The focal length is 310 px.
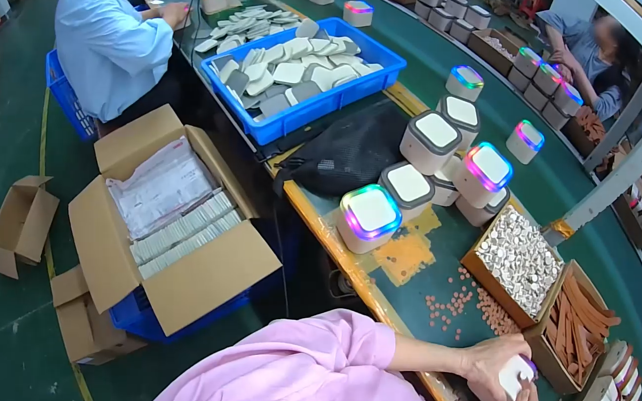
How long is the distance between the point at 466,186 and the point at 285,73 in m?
0.445

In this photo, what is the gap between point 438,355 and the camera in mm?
367

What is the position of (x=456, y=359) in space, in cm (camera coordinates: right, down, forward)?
(19.7, 22.2, 35.5)

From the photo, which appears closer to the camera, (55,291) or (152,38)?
(152,38)

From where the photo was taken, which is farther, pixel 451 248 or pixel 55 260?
pixel 55 260

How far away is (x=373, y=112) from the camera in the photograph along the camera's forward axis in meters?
0.587

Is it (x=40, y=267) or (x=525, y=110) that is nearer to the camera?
(x=525, y=110)

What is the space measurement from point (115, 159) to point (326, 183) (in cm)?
62.9

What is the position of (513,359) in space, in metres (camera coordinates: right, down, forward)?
(0.295, 0.234, 0.339)

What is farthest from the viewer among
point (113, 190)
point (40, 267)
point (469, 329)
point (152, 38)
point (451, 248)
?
point (40, 267)

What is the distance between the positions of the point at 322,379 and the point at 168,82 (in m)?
1.096

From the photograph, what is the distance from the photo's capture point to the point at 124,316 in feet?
2.245

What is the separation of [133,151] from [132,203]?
0.156 m

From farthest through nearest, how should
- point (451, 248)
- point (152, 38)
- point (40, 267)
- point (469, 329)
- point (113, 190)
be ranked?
1. point (40, 267)
2. point (113, 190)
3. point (152, 38)
4. point (451, 248)
5. point (469, 329)

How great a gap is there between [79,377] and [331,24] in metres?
1.584

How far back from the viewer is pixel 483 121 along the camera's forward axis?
29.20 inches

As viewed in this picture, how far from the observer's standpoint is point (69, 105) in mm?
956

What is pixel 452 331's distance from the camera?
45.4 centimetres

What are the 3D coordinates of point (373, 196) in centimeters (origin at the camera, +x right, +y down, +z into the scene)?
(8.6, -0.6, 49.4)

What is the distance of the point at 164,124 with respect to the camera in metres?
0.808

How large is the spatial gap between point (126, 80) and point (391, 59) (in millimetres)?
796

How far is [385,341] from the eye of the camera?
0.361m

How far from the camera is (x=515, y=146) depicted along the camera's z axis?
2.154ft
